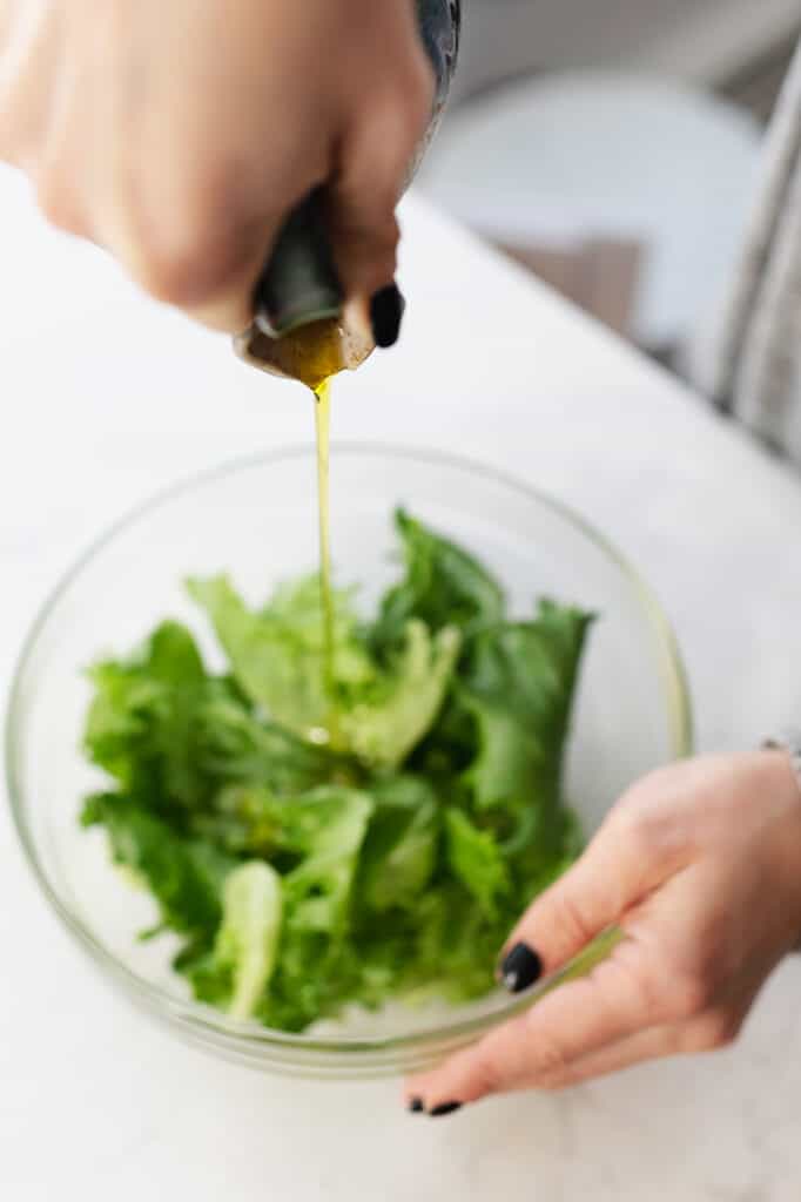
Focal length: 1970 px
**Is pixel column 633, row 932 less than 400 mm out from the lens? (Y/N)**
N.

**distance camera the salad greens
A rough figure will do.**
688 mm.

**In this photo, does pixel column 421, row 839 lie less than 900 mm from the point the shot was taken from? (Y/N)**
Y.

